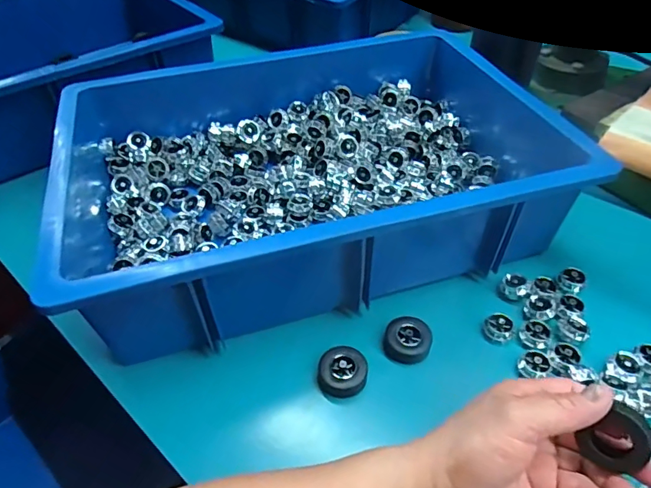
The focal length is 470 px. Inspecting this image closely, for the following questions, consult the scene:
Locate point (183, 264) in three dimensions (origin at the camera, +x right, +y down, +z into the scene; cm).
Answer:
(-9.2, 1.4, 30.6)

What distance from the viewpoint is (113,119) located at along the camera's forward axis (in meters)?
0.515

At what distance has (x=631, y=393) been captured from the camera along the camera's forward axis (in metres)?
0.338

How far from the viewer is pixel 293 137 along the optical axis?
556mm

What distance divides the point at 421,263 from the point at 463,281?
0.171ft

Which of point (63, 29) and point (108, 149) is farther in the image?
point (63, 29)

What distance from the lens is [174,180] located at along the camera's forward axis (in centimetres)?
51.9

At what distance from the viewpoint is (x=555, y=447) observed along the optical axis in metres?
0.288

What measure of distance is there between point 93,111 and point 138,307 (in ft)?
0.923

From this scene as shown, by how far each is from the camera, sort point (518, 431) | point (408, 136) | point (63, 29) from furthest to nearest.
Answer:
1. point (63, 29)
2. point (408, 136)
3. point (518, 431)

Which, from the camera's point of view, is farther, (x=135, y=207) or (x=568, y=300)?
(x=135, y=207)

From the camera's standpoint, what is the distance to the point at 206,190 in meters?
0.490

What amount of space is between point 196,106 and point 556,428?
49.0 cm

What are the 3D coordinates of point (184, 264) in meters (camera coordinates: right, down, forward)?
(-0.092, 0.013, 0.306)

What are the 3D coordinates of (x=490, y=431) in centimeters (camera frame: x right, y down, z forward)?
(8.8, 10.1, 25.1)

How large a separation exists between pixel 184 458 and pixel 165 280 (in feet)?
0.738

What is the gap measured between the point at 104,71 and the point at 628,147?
60.1cm

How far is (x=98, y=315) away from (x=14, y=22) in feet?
2.923

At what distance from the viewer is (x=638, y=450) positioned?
0.849 ft

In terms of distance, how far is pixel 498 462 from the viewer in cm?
25.1

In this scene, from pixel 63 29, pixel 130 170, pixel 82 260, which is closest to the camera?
pixel 82 260

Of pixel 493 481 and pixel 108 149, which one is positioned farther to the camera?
pixel 108 149

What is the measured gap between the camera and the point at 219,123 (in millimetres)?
565
